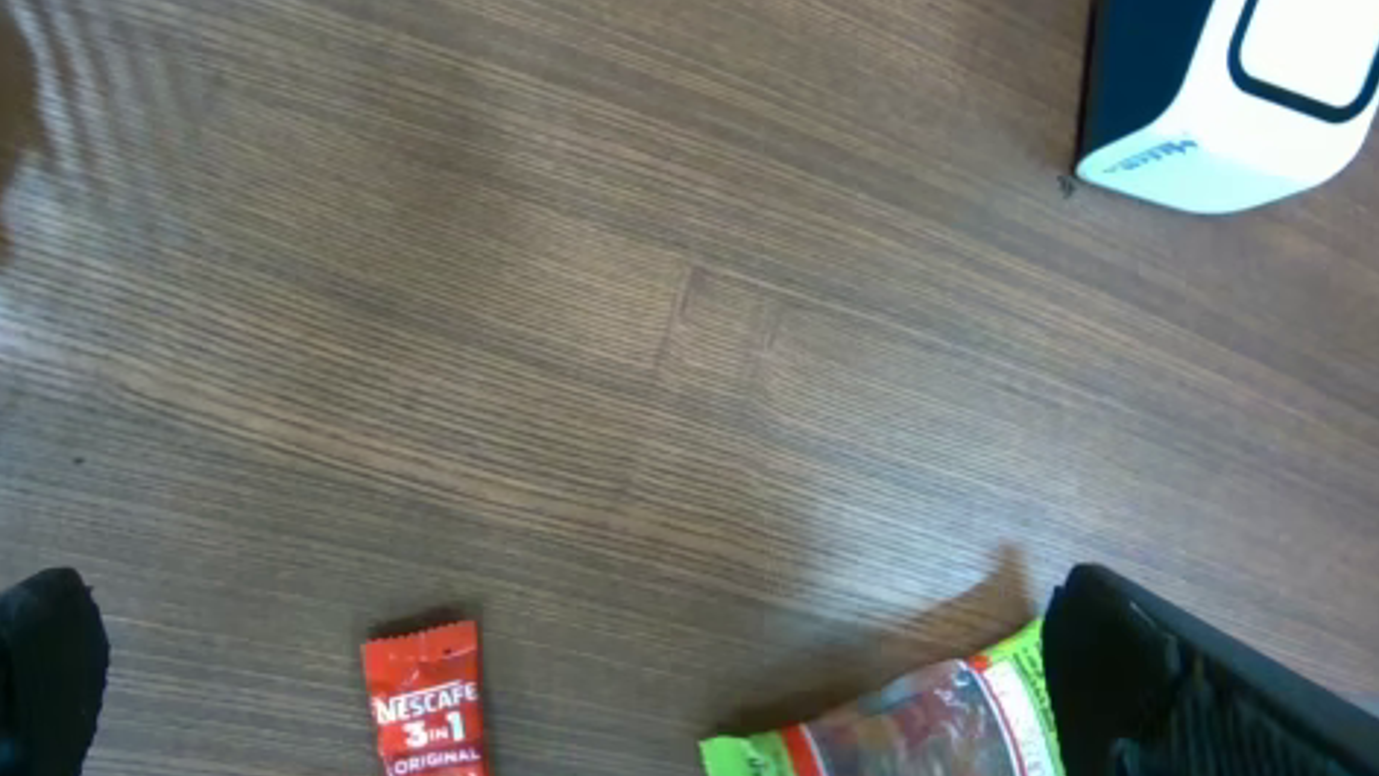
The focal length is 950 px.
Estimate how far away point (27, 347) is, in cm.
26.7
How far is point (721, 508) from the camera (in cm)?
32.6
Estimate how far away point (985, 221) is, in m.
0.372
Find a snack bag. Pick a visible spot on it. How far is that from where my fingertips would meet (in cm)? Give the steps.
Where the fingertips would meet: pixel (572, 620), depth ≈ 9.5 cm
Snack bag: pixel (423, 666), depth ≈ 28.5 cm
Forward = object depth − fingertip depth = 28.5 − 9.5 = 19.0 cm
Right of the fingertips ≈ -4.7 cm
Down from the fingertips ≈ 8.1 cm
Straight-line distance = √(forward² + right² + down²) = √(19.0² + (-4.7)² + 8.1²) = 21.2 cm
